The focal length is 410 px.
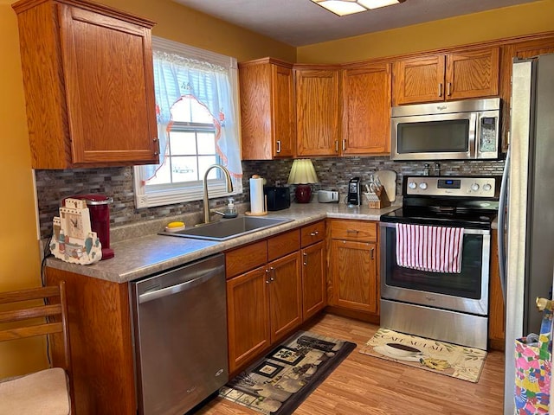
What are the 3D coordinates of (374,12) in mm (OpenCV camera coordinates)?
(732, -1467, 3092)

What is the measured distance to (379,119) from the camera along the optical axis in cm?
335

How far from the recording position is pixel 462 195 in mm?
3107

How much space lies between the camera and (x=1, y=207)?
192 cm

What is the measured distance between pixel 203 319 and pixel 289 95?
204 cm

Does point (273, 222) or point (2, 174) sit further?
point (273, 222)

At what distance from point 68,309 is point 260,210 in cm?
159

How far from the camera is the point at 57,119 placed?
6.09 ft

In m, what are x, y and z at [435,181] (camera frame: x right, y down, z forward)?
(1.24, -0.20, 3.22)

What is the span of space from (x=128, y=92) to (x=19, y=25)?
21.7 inches

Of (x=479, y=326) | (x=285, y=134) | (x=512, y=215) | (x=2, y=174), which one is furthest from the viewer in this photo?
(x=285, y=134)

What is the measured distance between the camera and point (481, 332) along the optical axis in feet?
9.08

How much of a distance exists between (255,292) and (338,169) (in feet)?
5.75

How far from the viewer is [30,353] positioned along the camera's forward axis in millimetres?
2047

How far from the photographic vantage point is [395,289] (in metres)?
3.06

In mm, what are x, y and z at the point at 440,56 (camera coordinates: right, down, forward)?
(1217, -1126, 3068)

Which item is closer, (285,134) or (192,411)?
(192,411)

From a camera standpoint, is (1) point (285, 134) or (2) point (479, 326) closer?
(2) point (479, 326)

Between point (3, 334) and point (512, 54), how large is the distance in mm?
3383

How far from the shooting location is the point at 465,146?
2.94 meters

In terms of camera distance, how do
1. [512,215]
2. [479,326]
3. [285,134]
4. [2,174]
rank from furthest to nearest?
1. [285,134]
2. [479,326]
3. [2,174]
4. [512,215]

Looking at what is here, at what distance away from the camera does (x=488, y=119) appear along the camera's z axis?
285 centimetres

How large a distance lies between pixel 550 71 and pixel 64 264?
2.20 m
